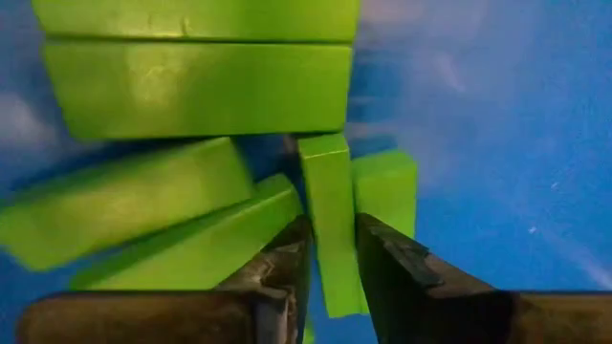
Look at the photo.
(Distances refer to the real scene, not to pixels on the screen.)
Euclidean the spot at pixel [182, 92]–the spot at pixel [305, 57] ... 3 cm.
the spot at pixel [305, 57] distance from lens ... 8 cm.
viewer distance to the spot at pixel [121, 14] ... 7 cm.
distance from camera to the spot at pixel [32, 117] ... 9 cm.
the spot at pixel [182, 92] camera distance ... 8 cm.
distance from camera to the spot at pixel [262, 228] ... 10 cm.
